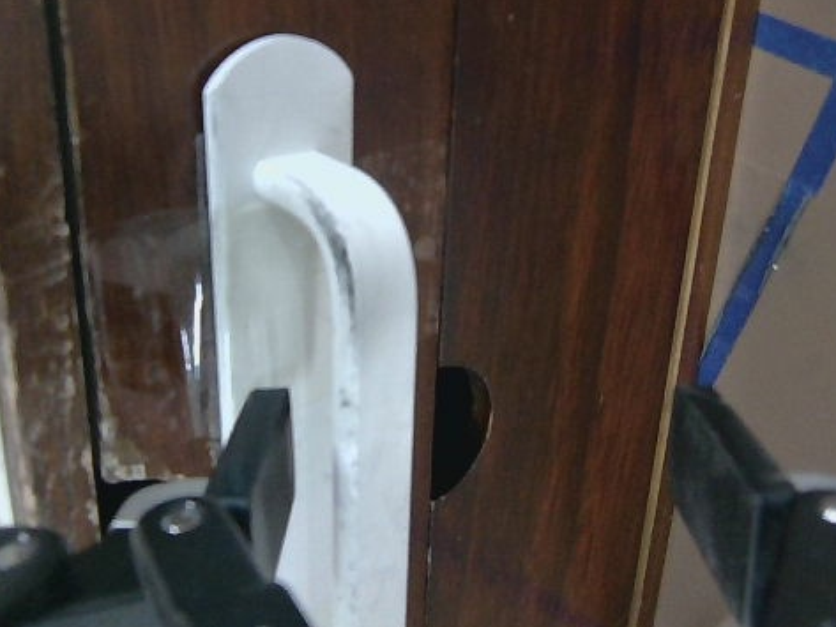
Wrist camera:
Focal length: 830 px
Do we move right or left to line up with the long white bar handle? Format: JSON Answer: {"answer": "left"}
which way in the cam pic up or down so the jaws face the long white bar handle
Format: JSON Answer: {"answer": "up"}
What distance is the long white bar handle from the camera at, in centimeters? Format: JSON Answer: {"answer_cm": 13}
